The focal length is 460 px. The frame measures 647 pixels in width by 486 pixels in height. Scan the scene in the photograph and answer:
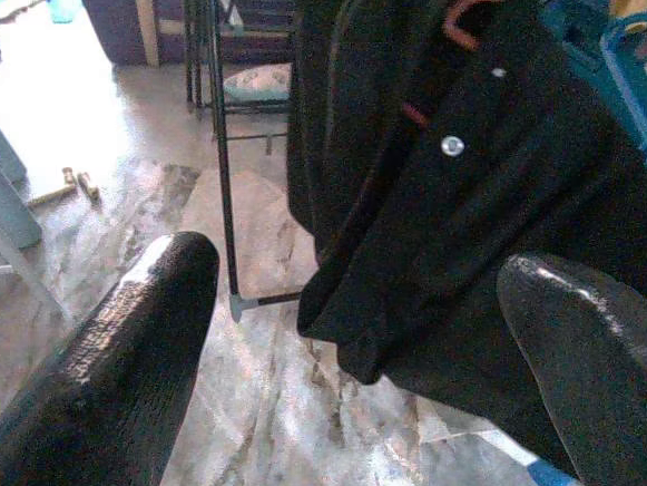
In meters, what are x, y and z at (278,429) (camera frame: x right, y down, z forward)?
(-0.078, 0.329, 0.808)

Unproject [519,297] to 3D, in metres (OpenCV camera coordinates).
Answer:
(0.041, 0.011, 0.093)

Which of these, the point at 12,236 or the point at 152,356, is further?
the point at 12,236

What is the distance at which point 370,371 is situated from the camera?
0.42 meters

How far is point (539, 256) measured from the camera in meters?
0.09

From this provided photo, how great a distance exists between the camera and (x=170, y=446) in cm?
7.9

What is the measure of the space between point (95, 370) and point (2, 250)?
82.9cm

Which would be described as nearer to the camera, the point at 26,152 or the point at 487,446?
the point at 487,446

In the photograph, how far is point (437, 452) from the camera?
2.659 feet

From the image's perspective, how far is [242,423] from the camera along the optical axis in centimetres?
80.9

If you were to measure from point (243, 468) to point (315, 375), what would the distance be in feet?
0.68

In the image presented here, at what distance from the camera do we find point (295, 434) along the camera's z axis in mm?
807

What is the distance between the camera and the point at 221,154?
790 millimetres

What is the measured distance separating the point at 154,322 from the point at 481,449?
0.89 metres

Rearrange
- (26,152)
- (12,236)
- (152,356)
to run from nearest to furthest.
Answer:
(152,356) < (12,236) < (26,152)

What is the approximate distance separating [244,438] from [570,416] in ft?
2.62

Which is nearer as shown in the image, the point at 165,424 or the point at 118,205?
the point at 165,424

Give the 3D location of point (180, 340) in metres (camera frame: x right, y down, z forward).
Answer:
(-0.025, 0.017, 0.080)

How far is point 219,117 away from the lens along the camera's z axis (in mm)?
774

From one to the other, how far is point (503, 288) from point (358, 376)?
1.199 ft

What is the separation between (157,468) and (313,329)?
14.04 inches

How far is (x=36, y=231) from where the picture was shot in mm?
1011

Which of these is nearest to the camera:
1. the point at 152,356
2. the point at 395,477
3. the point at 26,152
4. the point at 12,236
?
the point at 152,356
